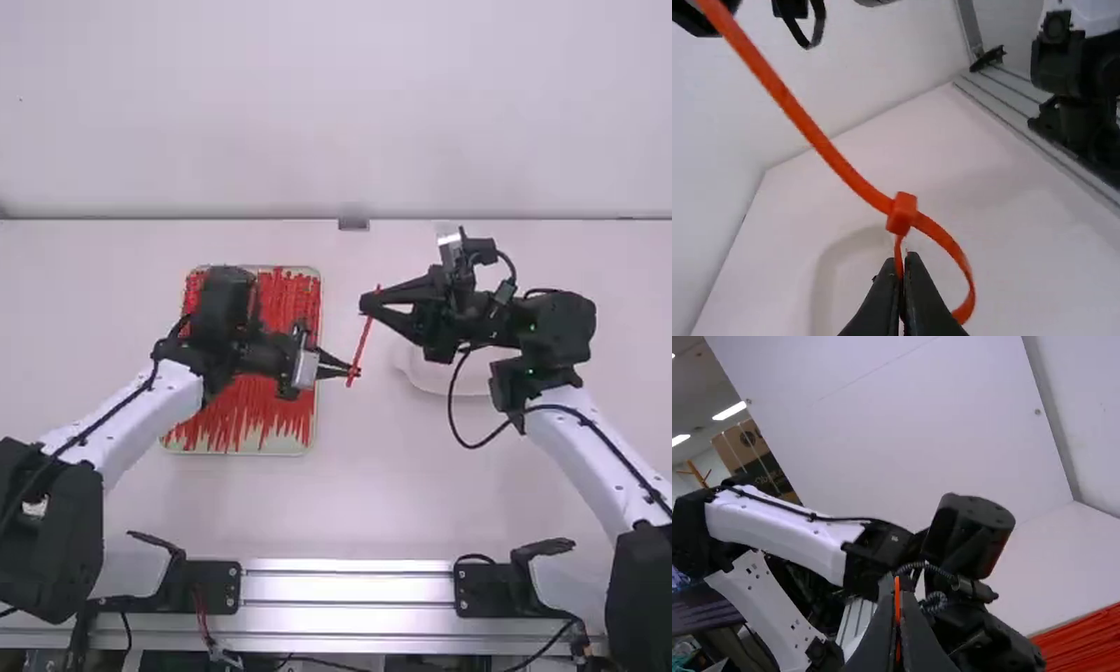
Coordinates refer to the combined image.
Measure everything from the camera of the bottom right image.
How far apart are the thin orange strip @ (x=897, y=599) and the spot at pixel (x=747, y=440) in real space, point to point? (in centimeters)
299.3 cm
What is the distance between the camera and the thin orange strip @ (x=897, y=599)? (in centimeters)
8.6 cm
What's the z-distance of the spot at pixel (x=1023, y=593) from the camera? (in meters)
0.608 m
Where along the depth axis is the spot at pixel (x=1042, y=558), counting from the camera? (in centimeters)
68.6 cm
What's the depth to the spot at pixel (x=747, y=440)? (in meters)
2.622 m
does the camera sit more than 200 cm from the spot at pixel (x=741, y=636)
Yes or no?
no
